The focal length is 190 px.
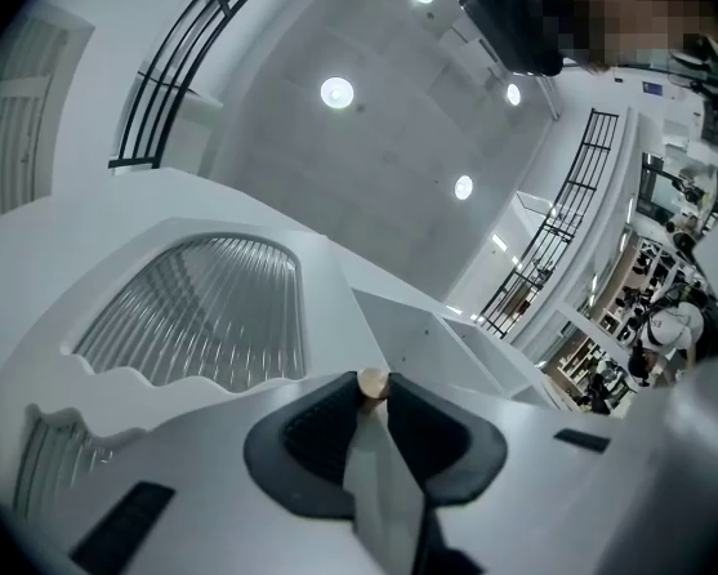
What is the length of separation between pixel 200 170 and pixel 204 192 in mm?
1910

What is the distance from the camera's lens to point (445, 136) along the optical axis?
3690 mm

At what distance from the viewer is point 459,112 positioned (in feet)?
11.009

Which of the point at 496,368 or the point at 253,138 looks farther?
the point at 253,138

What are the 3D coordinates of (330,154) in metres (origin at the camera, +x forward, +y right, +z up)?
(3.569, -0.615, 2.783)

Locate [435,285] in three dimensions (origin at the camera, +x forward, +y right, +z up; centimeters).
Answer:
(584.9, 238.1, 5.3)

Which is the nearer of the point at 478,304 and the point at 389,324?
the point at 389,324

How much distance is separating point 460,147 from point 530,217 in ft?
10.554

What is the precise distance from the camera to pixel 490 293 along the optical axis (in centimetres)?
618.5

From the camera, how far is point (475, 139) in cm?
378.0

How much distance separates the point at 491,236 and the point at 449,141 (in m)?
2.977

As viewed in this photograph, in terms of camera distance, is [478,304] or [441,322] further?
[478,304]

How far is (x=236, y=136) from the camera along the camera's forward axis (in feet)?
8.046

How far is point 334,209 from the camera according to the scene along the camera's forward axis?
4338 mm

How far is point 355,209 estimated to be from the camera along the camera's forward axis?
4.451 m

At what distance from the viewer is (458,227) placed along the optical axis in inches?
199.40

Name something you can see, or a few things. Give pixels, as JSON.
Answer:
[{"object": "door", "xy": [199, 315]}, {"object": "knob", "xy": [374, 382]}]

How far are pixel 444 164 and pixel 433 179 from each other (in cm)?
48.2
